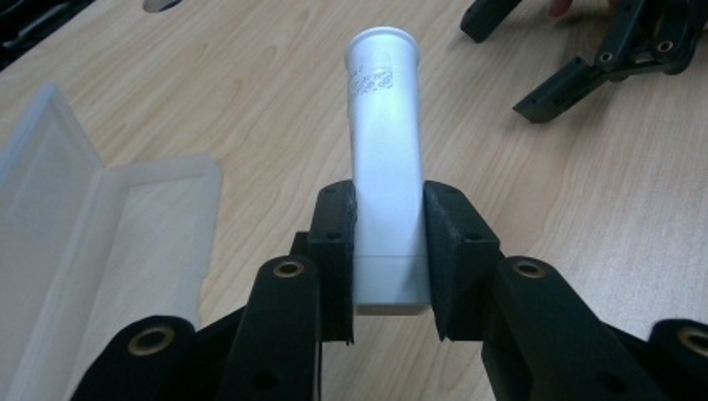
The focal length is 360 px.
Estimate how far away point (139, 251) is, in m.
0.22
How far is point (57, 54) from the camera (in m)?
0.35
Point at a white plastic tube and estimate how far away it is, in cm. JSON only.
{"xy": [391, 288], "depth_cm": 9.1}
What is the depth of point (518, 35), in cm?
25.4
